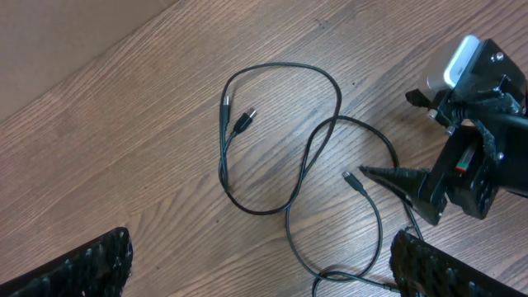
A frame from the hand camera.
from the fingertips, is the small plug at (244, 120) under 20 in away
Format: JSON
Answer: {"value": true}
